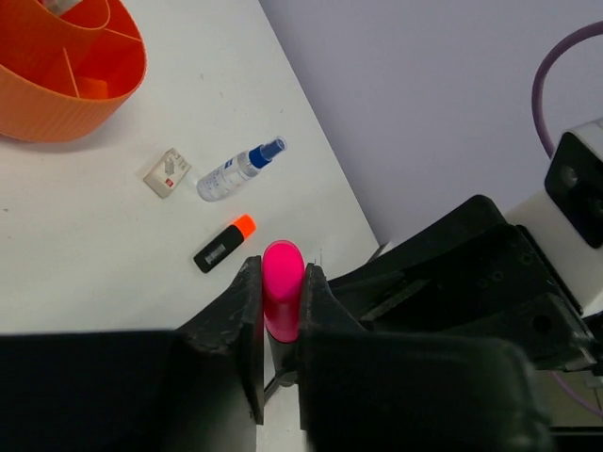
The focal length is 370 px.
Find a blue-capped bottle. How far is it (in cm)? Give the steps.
Position in the image: (236, 171)
Edge pixels: (235, 157), (249, 179)
Span in pixels = √((249 − 235)² + (179 − 157)²) = 26 px
Actual span ≈ 2.9 cm
Depth = focal length × actual span / span in pixels = 370 × 2.9 / 26 = 41.3 cm
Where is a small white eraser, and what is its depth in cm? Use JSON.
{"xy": [167, 173], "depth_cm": 40.6}
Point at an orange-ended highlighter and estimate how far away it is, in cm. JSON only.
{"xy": [224, 247], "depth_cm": 44.0}
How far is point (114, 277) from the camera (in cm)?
33.9
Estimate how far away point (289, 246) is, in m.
0.14
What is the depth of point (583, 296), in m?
0.17
